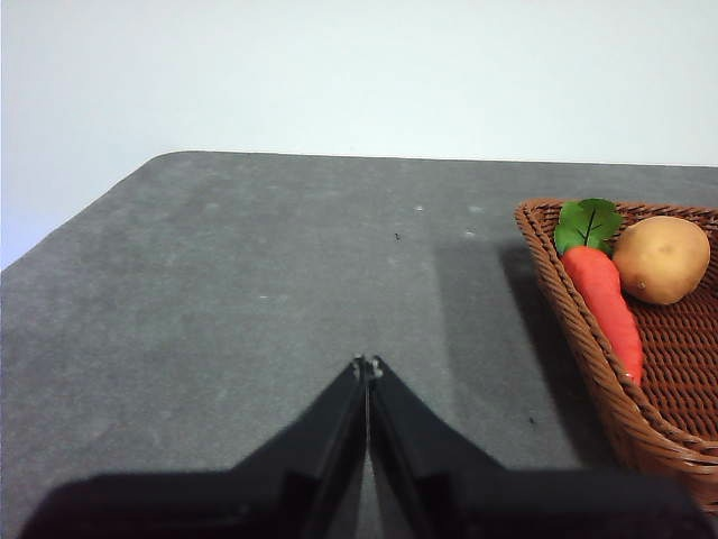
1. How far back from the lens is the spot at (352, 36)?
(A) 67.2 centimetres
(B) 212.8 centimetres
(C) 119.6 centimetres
A
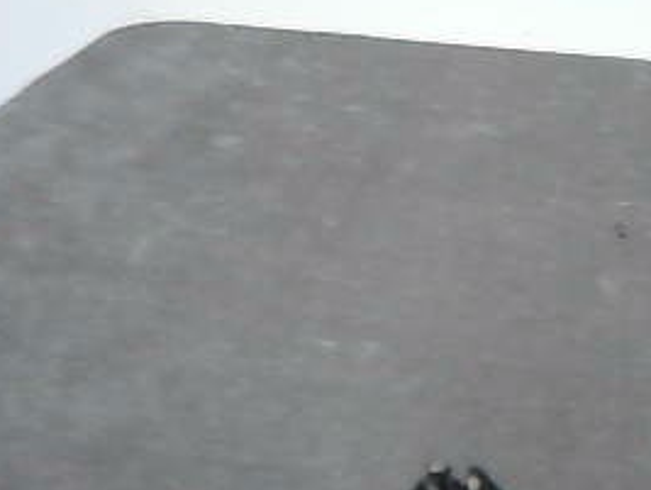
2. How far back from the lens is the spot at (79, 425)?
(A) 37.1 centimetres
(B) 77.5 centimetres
A
